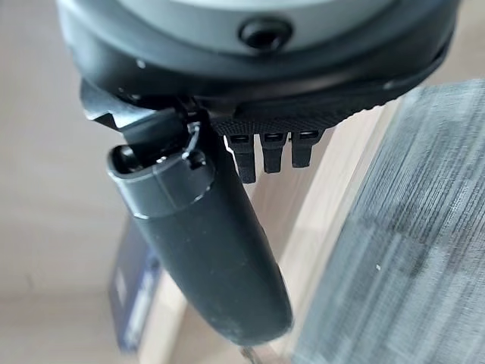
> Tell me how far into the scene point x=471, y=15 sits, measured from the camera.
33.7 cm
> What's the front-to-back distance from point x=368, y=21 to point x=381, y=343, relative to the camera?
51.0 cm
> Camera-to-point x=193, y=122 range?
6.2 cm
